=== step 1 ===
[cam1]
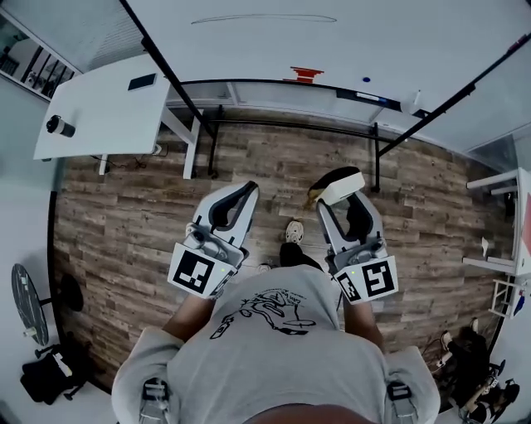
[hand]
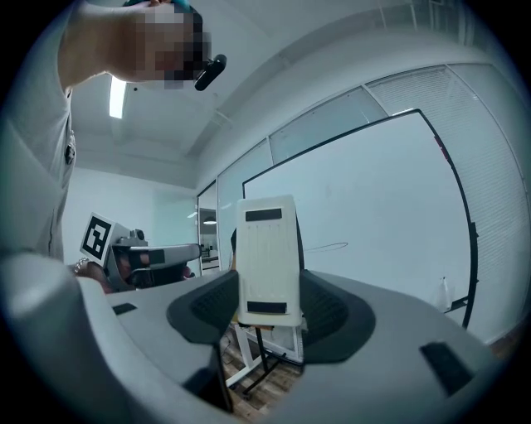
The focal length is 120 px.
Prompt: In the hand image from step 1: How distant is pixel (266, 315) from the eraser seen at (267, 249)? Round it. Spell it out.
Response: Six centimetres

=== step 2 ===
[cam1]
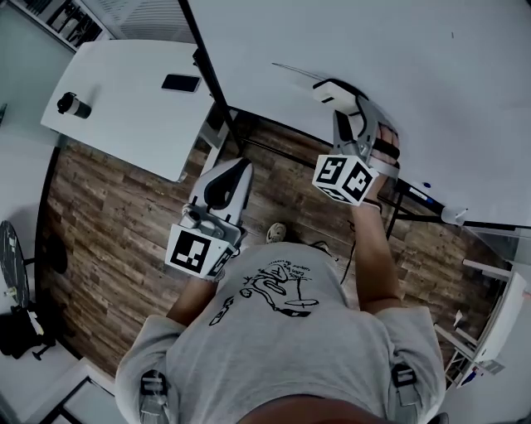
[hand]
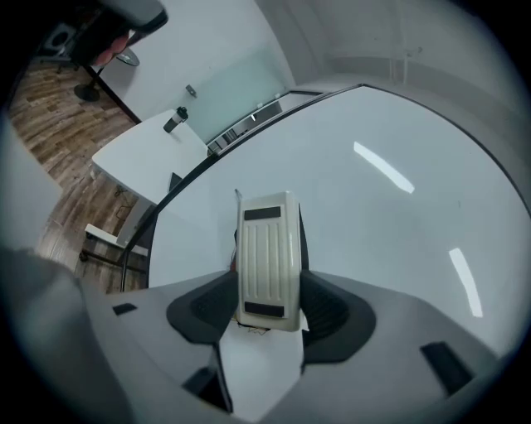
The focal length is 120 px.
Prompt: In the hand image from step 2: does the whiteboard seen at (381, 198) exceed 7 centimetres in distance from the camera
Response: Yep

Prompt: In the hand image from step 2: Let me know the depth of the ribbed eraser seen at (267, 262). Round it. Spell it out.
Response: Nine centimetres

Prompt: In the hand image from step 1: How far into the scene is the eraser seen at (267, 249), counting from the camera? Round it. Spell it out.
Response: Ten centimetres

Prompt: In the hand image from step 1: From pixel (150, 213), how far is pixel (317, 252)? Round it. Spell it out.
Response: Two hundred fifty-nine centimetres

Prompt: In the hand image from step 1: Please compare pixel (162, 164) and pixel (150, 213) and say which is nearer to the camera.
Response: Pixel (150, 213)

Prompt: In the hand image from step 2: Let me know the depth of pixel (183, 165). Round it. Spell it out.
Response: Seventy-two centimetres

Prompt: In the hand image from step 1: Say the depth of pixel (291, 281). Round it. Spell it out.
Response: Nine centimetres

